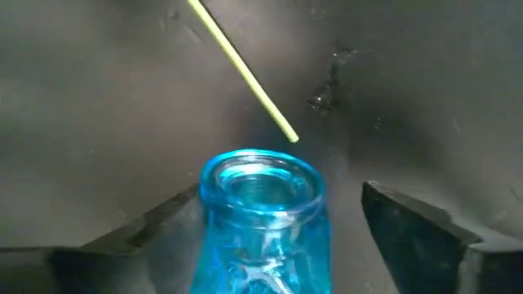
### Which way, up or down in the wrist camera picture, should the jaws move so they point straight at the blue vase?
down

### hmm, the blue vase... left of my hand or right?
left

